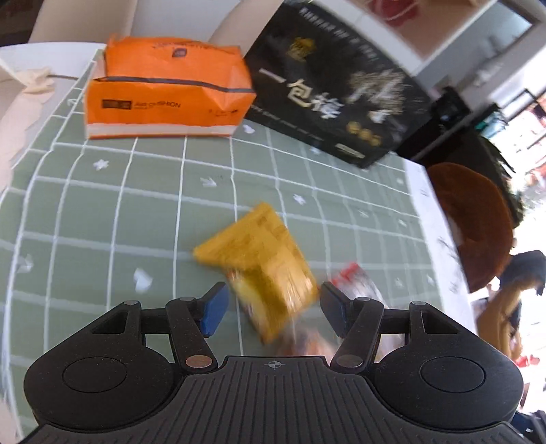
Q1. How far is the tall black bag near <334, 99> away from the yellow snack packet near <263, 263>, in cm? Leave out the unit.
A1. 22.0

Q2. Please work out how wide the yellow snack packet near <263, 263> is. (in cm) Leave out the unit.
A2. 8.8

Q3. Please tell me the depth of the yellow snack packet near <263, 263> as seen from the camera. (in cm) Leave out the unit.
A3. 18.3

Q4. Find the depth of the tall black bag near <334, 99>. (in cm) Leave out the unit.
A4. 27.7

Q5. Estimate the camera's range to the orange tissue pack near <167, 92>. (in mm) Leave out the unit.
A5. 178

